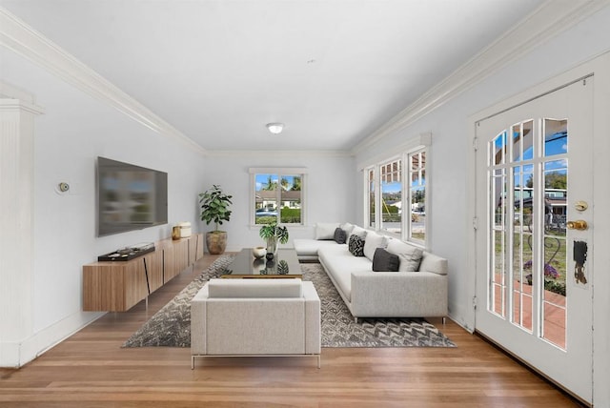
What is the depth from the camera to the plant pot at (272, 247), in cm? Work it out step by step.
Edge pixels: (272, 236), (271, 259)
Physical size across the view ≈ 32.0 cm
Apparent size = √((272 - 271)² + (259 - 236)²) = 23 px
Focal length ≈ 320 px
Distance from the camera = focal length × physical size / apparent size = 320 × 32.0 / 23 = 445.2 cm
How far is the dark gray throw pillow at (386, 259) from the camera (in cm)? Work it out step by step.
Edge pixels: (372, 260), (400, 260)
Physical size across the view ≈ 31.3 cm
Apparent size = 400 - 372 = 28 px
Distance from the camera = focal length × physical size / apparent size = 320 × 31.3 / 28 = 357.7 cm
